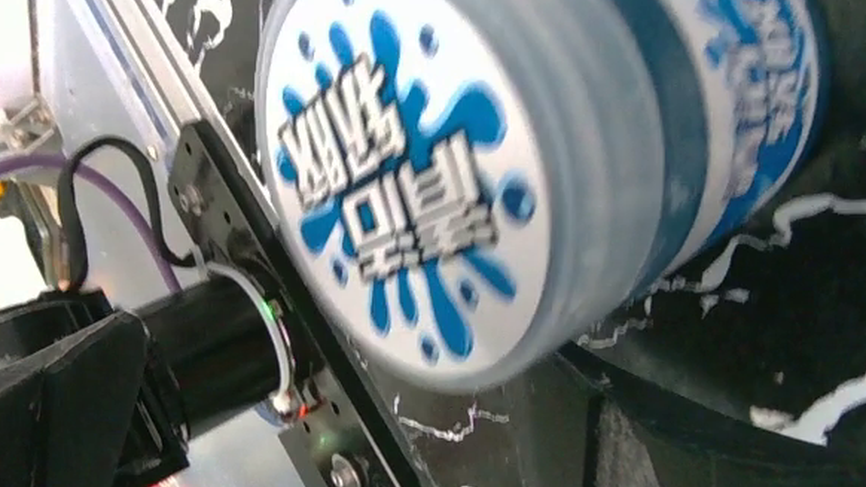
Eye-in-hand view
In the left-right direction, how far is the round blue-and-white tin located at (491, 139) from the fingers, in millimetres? Looks like 23 millimetres to the right.
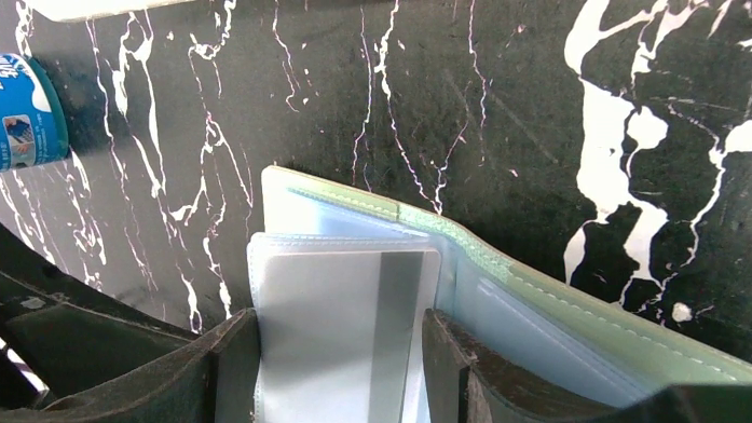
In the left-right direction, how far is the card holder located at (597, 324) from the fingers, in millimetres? Looks like 58 millimetres to the right.
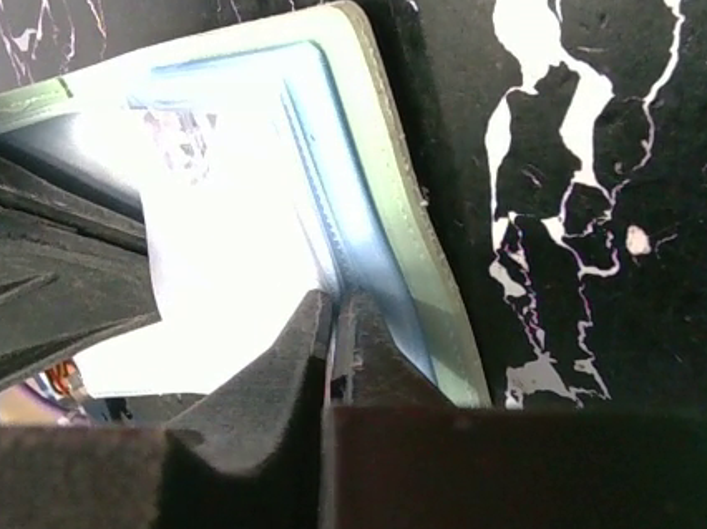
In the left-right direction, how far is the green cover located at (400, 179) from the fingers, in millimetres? Looks like 13 millimetres to the right.
